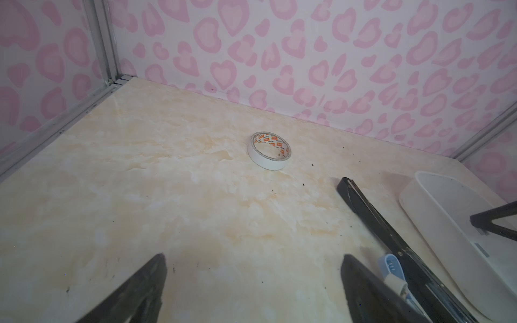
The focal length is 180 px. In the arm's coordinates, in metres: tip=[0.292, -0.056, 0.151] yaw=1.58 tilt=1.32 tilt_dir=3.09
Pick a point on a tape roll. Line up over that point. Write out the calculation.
Tape roll: at (273, 164)
Spot straight below the gripper: below the image
Gap right in the image ≈ 0.080 m
Gap up in the image ≈ 0.228 m
Image right, in the arm's axes = (cos(yaw), sin(yaw)) = (cos(1.58), sin(1.58)) = (-0.009, 1.000)
Image up, in the arm's axes = (-sin(yaw), cos(yaw)) = (-1.000, -0.009)
Move = gap right × image right + gap up × image up = 0.080 × (-0.009, 1.000) + 0.228 × (-1.000, -0.009) = (-0.229, 0.078) m
Goal = tip + move = (0.292, -0.056) + (-0.229, 0.078) = (0.063, 0.022) m
Length of the move = √((-0.229)² + 0.078²) = 0.242 m
Lined up before the move (within 0.02 m)? 0.242 ≥ 0.02, so no
